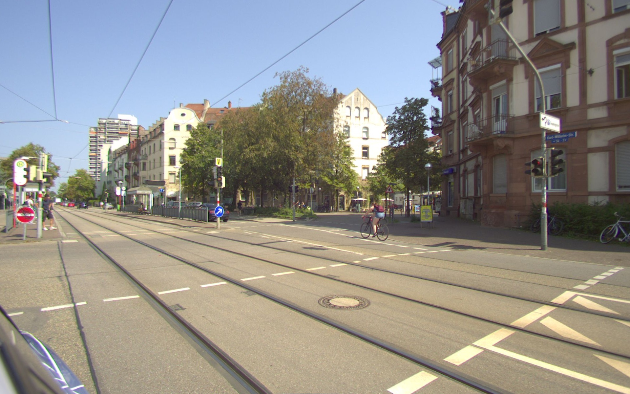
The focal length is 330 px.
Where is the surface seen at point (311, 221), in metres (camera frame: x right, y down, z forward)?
(0.09, 2.05, 27.12)

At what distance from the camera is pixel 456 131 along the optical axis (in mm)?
27894

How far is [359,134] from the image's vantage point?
56667 millimetres

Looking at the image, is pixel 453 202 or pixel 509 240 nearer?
pixel 509 240

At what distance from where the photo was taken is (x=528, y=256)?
9747 millimetres

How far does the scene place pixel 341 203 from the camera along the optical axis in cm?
5869

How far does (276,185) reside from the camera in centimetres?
3592

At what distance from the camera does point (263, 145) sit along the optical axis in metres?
26.5

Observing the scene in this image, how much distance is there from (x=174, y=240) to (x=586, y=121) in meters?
18.3

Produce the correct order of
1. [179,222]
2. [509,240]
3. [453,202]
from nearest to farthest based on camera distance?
[509,240], [179,222], [453,202]

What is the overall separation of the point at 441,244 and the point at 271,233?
7.64 m

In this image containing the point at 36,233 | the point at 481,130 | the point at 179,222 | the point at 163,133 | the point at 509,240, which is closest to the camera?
the point at 509,240

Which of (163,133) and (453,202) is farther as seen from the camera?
(163,133)

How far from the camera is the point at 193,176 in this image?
45447 millimetres

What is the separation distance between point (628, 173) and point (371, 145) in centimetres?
4473

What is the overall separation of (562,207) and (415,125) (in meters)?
17.5

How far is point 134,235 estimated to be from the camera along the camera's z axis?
15.3 m

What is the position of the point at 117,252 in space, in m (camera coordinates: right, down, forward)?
(-5.76, 1.66, 9.78)

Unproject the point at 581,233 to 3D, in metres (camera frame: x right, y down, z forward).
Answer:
(10.49, 1.41, 12.65)

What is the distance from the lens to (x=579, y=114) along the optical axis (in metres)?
14.5

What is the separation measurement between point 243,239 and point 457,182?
21141 mm

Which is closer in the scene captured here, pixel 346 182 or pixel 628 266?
pixel 628 266

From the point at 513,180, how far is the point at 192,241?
1552 centimetres
